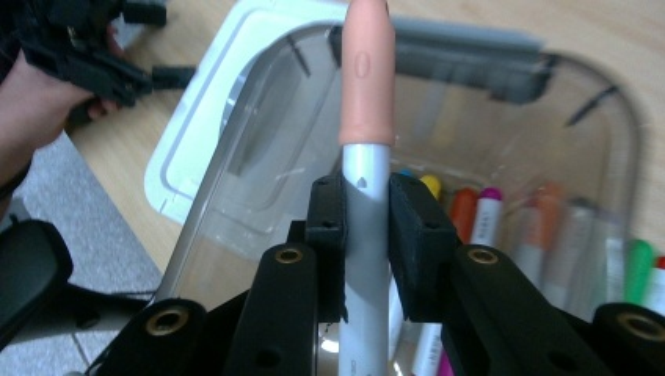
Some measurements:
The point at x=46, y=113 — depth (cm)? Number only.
31.2
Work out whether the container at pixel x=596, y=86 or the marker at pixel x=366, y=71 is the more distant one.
container
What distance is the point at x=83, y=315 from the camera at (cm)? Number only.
43.7
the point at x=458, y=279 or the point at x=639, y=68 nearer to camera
point at x=458, y=279
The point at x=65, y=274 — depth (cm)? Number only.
33.7
